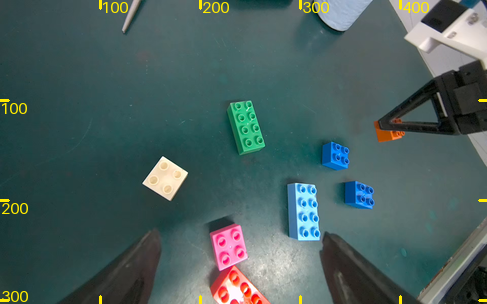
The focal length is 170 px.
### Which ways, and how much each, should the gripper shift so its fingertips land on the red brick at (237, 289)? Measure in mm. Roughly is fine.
left by 4, down by 102, forward by 27

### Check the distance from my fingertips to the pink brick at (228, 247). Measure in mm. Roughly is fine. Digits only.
90

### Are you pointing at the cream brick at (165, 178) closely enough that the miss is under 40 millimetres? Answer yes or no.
no

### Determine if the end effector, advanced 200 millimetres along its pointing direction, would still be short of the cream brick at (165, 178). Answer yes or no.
no

